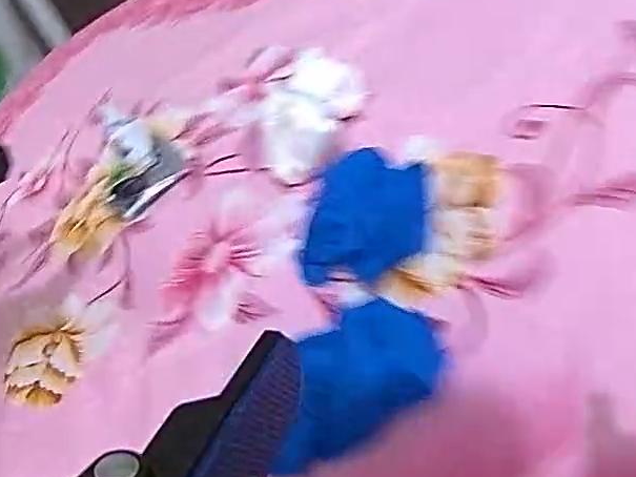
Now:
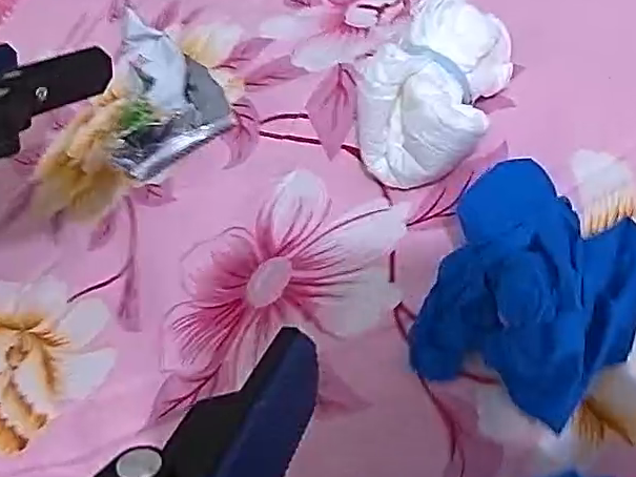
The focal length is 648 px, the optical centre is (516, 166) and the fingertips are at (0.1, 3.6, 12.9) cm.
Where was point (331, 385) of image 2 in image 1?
[258, 305]
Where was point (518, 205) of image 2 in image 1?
[352, 165]
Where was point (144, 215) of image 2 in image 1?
[134, 241]
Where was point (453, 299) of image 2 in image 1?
[317, 227]
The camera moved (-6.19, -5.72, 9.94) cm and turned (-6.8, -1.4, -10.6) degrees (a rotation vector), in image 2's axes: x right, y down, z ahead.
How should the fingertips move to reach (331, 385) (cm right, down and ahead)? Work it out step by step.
Same point in image 1: (258, 305)
Lens distortion: noticeable, but triangulation still works here
Without the rotation = (258, 305) rotated by (6.8, 1.4, 10.6) degrees = (266, 179)
Disparity in y = 179 − 385 = -206 px
Pixels from centre = 179 − 166 = 13 px
Depth = (focal length × move down − pixels from centre × move ahead) ÷ disparity = (648 × (-5.72) − 13 × 9.94) ÷ (-206) = (-3706.56 − 129.22) ÷ (-206) = -3835.78 ÷ (-206) = 18.6 cm
Right of the camera ≈ -5.7 cm
Down from the camera ≈ 6.8 cm
Offset = (right, down, depth) − fingertips = (-5.7, 6.8, 18.6) − (0.1, 3.6, 12.9) = (-5.8, 3.2, 5.7) cm
Would closing now pinch that exact spot? no
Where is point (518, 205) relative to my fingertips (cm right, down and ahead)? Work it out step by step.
Same point in image 1: (352, 165)
Lens distortion: small
Without the rotation = (352, 165) rotated by (6.8, 1.4, 10.6) degrees = (377, 59)
Disparity in y = 59 − 205 = -146 px
Pixels from centre = 59 − 166 = -107 px
Depth = (focal length × move down − pixels from centre × move ahead) ÷ disparity = (648 × (-5.72) − (-107) × 9.94) ÷ (-146) = (-3706.56 − (-1063.58)) ÷ (-146) = -2642.98 ÷ (-146) = 18.1 cm
Right of the camera = (x − centre x) × depth ÷ focal length = (518 − 516) × 18.1 ÷ 648 = 0.1 cm
Down from the camera = (y − centre y) × depth ÷ focal length = (205 − 166) × 18.1 ÷ 648 = 1.1 cm
Offset = (right, down, depth) − fingertips = (0.1, 1.1, 18.1) − (0.1, 3.6, 12.9) = (0.0, -2.5, 5.2) cm
Would closing now pinch that exact spot? no
